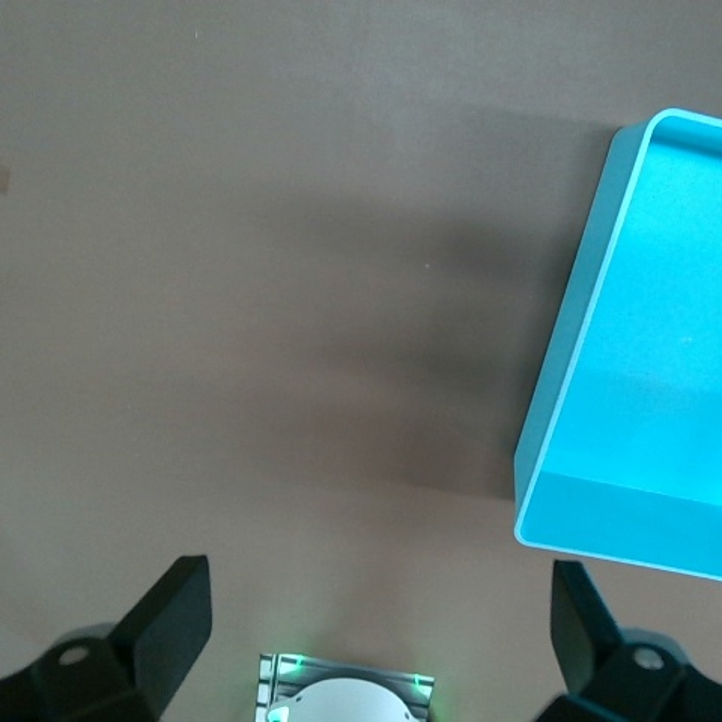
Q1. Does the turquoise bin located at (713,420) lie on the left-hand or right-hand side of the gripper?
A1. Relative to my fingers, the turquoise bin located at (713,420) is on my right.

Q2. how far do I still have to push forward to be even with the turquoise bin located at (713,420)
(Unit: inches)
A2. Looking down the gripper's axis, the fingertips are behind the turquoise bin located at (713,420) by 13.7 in.

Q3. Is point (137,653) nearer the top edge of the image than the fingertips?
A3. No.

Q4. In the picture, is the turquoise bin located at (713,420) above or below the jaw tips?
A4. In the picture, the turquoise bin located at (713,420) is above the jaw tips.

